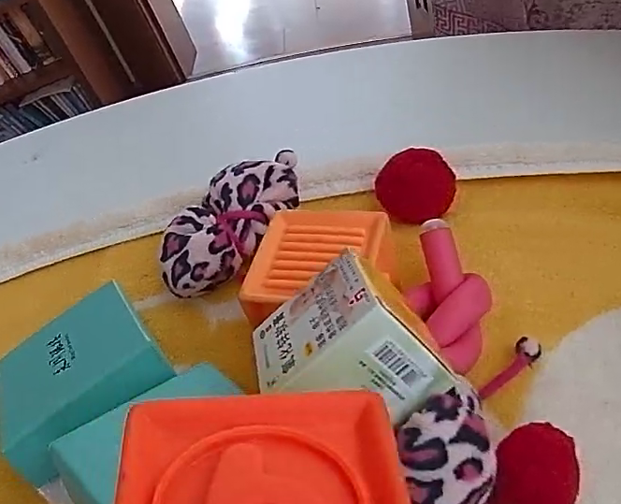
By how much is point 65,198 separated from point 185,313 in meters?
0.196

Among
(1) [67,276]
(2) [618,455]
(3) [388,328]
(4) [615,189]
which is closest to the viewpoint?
(3) [388,328]

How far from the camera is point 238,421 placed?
0.347 feet

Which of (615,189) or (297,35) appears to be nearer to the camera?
(615,189)

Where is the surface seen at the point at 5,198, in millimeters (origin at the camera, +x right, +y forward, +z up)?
(-282, 488, 63)

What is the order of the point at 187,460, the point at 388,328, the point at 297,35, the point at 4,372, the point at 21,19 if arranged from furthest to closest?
the point at 297,35
the point at 21,19
the point at 4,372
the point at 388,328
the point at 187,460

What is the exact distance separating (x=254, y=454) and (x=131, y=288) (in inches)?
11.28

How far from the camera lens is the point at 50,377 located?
0.257 meters

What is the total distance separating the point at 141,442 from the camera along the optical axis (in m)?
0.101

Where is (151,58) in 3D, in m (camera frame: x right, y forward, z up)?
(-0.467, 1.666, 0.617)

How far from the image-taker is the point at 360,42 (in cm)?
178.7

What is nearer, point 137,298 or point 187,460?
point 187,460

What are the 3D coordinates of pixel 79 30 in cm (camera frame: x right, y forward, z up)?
(-61.5, 143.4, 65.0)

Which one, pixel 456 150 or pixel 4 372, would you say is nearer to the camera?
pixel 4 372

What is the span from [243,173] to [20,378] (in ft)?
0.586

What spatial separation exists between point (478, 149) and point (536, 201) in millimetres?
66

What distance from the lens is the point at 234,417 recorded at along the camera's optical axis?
4.19 inches

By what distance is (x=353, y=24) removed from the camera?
1872mm

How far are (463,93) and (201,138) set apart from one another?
20.9 centimetres

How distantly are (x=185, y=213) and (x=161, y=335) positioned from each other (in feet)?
0.249

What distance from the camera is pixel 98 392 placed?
0.806 ft

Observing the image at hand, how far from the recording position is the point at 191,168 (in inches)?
17.05

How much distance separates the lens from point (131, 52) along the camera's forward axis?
162.9cm
